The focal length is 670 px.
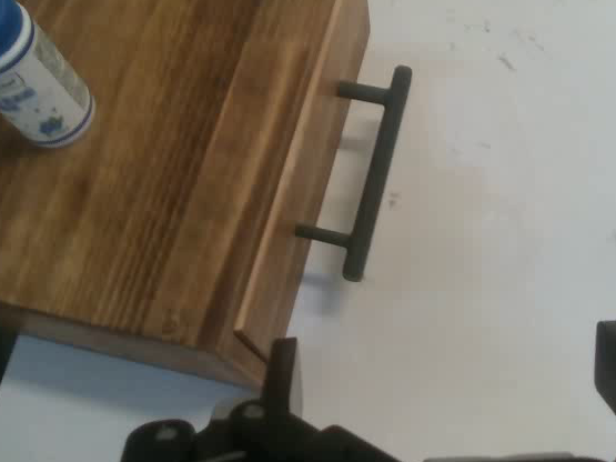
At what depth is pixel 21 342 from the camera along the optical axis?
0.553 m

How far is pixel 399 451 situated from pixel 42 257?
0.912 ft

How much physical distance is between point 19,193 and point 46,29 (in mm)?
132

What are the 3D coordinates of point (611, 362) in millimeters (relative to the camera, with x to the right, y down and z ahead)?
(73, 32, 161)

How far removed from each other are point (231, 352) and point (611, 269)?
11.65 inches

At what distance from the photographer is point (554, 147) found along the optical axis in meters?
0.555

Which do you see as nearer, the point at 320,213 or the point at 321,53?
the point at 321,53

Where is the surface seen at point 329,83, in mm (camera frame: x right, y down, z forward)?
(16, -110, 501)

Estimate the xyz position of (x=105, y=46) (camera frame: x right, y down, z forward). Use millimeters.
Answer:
(-144, -132, 488)

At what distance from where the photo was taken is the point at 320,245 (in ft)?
1.805

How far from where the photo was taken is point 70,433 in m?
0.520

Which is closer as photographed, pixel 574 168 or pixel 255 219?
pixel 255 219

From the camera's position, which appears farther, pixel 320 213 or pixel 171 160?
pixel 320 213

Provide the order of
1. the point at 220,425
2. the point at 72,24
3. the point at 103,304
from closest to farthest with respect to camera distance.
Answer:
the point at 220,425 → the point at 103,304 → the point at 72,24

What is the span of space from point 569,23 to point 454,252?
0.792 feet

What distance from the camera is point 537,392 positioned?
48.3cm

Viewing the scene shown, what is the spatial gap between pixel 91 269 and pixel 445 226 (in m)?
0.275

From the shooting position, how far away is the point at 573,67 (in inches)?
22.87

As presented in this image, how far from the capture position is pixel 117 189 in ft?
1.449

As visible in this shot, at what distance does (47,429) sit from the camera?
0.525 m

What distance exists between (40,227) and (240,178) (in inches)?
5.21

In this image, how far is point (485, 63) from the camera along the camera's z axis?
0.595 meters

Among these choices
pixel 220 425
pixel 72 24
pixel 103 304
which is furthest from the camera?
pixel 72 24
